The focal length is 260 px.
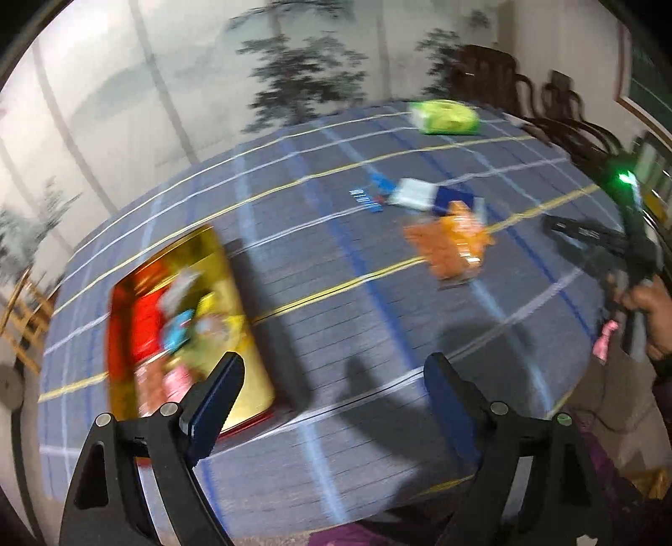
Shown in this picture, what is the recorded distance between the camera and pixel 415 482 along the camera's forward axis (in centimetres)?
14.8

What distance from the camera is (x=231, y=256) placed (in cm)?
31.0

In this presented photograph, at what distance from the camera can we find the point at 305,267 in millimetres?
281

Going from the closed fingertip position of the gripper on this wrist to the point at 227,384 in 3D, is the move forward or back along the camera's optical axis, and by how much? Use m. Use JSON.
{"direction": "back", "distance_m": 0.041}

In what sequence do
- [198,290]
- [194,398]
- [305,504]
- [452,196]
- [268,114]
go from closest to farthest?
[194,398]
[305,504]
[198,290]
[452,196]
[268,114]

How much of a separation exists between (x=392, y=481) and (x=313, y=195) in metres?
0.355

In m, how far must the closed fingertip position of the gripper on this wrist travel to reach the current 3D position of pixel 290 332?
0.117

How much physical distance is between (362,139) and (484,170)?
24.2 cm

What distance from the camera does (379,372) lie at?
0.675ft

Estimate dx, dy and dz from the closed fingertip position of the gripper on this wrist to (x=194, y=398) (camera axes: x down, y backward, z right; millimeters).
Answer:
(4, 56, -48)

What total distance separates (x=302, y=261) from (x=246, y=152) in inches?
15.06

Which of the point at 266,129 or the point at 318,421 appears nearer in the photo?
the point at 318,421

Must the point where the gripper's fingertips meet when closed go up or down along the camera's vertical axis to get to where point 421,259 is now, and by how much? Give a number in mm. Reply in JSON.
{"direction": "up", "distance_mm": 63}

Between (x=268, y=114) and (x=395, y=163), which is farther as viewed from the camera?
(x=268, y=114)

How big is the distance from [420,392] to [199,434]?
174 millimetres

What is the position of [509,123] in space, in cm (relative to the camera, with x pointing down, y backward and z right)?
(-45.5, -49.4, 49.1)

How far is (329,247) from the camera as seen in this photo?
29.3cm

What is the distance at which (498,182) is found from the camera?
0.334 m

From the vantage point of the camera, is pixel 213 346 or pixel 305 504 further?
pixel 213 346

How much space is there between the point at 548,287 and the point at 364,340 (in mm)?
220

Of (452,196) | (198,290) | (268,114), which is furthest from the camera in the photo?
(268,114)

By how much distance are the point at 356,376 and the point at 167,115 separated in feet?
3.790

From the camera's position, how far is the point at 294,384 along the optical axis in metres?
0.210

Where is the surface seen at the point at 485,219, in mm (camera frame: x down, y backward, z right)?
(-86, -288, 197)

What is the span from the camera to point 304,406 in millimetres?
197

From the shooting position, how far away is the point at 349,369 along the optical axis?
0.211 meters

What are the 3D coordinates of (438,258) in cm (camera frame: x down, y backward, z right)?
(-2.6, -24.0, 10.2)
